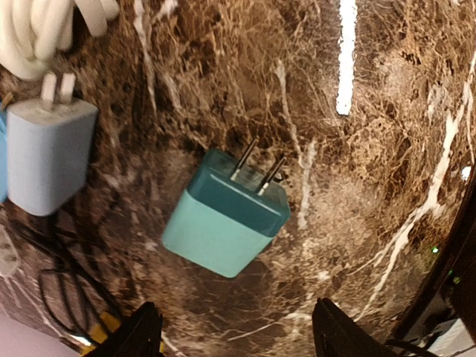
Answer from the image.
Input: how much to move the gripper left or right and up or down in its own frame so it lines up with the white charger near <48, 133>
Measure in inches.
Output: 2.7 in to the left, then 2.8 in up
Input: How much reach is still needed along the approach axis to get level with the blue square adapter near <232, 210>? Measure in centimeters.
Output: 2.0 cm
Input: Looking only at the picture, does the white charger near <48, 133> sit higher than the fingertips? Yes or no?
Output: yes
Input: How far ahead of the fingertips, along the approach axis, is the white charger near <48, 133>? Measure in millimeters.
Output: 12 mm
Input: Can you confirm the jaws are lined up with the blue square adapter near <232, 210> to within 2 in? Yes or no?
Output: yes
